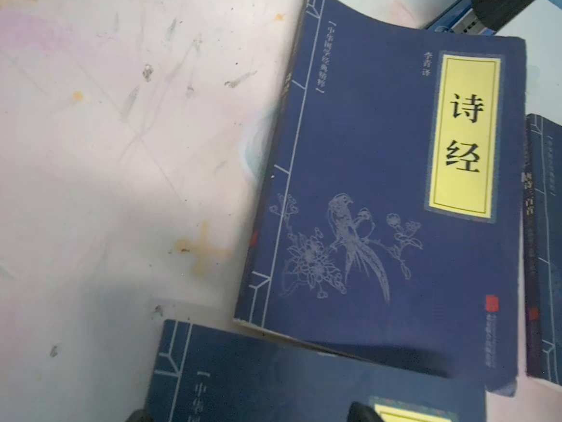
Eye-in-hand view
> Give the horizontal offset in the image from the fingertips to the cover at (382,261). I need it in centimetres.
6.3 centimetres right.
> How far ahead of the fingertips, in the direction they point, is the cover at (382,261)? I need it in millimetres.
69 millimetres.
